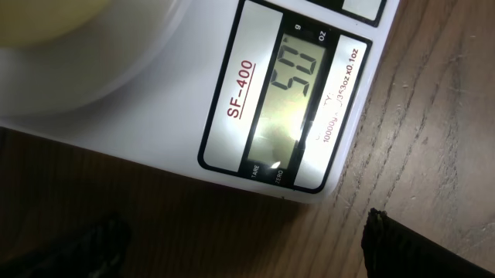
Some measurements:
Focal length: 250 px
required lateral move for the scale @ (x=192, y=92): left
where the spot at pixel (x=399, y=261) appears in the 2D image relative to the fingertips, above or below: below
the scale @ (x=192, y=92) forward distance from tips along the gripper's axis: 2.3 centimetres
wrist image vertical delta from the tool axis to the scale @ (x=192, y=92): 4.6 centimetres up
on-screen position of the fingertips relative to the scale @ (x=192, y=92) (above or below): below
